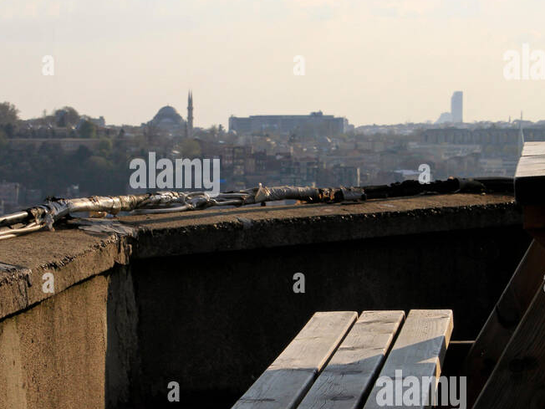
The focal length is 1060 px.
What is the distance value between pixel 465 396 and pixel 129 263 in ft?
4.48

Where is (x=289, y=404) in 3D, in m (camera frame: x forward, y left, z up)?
(2.11, -0.03, -0.39)

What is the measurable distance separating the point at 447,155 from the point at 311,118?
3395 cm

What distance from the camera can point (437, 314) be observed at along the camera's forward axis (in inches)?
123

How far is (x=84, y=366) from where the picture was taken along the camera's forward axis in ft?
10.7

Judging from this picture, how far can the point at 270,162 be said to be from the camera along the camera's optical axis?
18.3 m

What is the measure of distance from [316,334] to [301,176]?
14.2 meters

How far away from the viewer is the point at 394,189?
4.91m

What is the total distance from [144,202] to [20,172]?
68.4 ft

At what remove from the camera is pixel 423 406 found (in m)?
2.10

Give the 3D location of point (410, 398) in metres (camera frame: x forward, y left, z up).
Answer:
(2.16, -0.28, -0.39)

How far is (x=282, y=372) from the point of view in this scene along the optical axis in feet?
7.81

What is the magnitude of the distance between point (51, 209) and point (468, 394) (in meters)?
1.60

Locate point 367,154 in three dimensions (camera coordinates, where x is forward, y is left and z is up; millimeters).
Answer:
(22443, -1967, 1046)

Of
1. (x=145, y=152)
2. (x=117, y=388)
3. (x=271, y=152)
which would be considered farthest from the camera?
(x=145, y=152)

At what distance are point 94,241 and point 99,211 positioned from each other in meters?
0.58

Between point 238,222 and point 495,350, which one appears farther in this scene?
point 238,222

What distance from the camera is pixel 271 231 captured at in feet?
13.3

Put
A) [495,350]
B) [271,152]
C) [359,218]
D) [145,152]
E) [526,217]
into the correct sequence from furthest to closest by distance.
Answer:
[145,152], [271,152], [359,218], [495,350], [526,217]

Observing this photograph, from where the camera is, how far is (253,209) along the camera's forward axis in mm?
4465

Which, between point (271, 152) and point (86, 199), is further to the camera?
point (271, 152)

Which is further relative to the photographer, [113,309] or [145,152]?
[145,152]

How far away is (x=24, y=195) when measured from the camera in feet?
65.9
